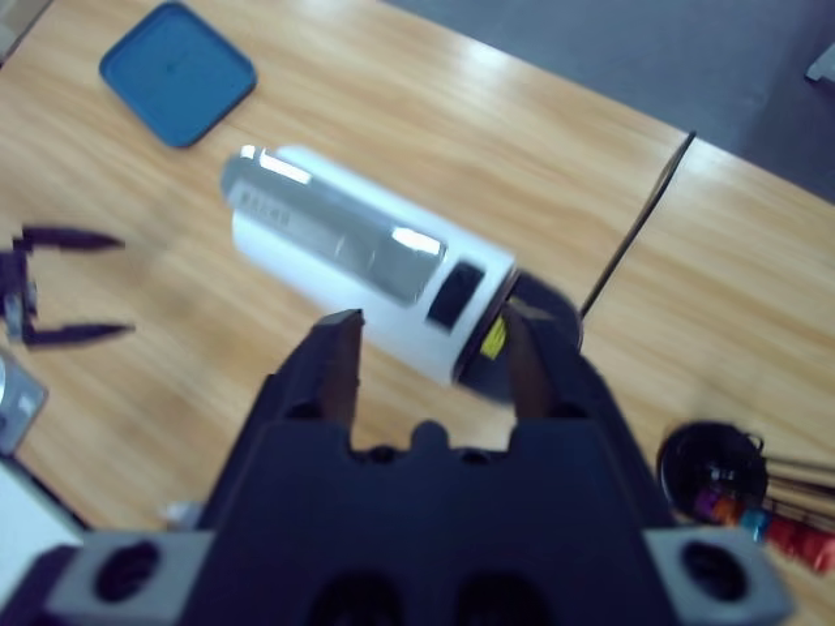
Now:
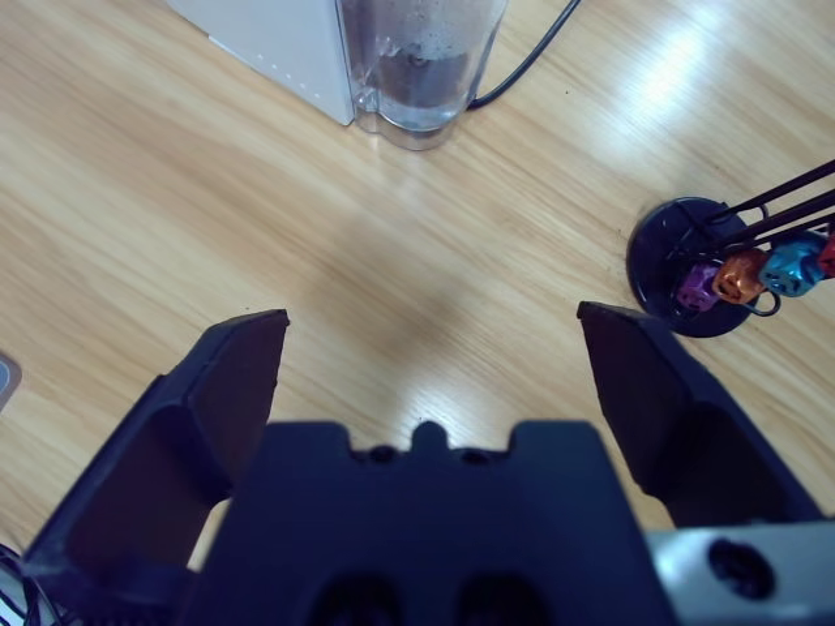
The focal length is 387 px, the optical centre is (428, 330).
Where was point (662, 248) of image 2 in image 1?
[682, 463]
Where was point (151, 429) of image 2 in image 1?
on the gripper
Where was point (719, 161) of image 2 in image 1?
[726, 386]
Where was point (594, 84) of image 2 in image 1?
[621, 338]
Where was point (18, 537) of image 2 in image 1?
out of view
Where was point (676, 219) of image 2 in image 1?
[691, 441]
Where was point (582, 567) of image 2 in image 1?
on the gripper
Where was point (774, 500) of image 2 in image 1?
on the gripper
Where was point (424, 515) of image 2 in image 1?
on the gripper
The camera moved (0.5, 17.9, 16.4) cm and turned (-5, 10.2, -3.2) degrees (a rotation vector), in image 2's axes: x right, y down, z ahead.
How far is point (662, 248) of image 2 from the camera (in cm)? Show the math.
In image 1: (682, 463)
Lens distortion: small
Corrected for the turn = (682, 463) rotated by (5, -10.2, 3.2) degrees = (582, 427)
Parallax in y = 427 - 248 = 179 px
Pixels from centre = 427 - 330 = 97 px
Depth = (focal length × move down - pixels from centre × move ahead) / parallax = (387 × 17.9 - 97 × 16.4) / 179 = (6927.3 - 1590.8) / 179 = 5336.5 / 179 = 29.8 cm
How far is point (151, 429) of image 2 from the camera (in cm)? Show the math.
In image 1: it moves with the camera, so can't triangulate
Depth ≈ 6.8 cm
